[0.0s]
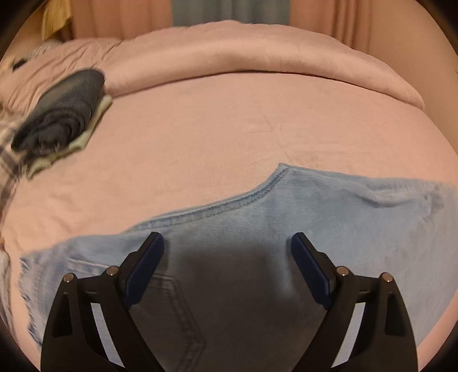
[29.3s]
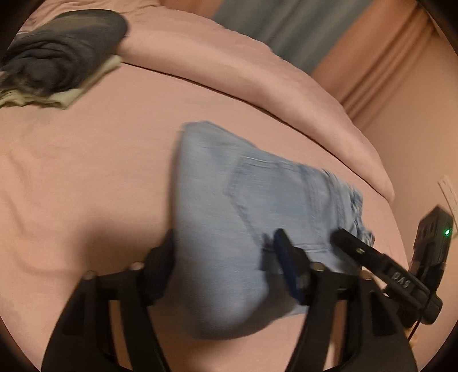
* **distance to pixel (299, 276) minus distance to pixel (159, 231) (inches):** -2.5
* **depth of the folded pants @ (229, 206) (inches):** 5.5
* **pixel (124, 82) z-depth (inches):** 8.8
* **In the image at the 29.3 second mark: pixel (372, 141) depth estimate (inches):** 46.1
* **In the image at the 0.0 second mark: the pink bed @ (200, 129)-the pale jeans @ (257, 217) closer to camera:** pale jeans
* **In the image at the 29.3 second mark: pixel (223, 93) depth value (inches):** 14.0
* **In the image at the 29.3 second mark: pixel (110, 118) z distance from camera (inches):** 6.8
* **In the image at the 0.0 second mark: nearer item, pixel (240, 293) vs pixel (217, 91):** pixel (240, 293)
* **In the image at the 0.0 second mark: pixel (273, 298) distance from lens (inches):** 4.1
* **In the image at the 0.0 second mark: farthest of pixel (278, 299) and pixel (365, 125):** pixel (365, 125)
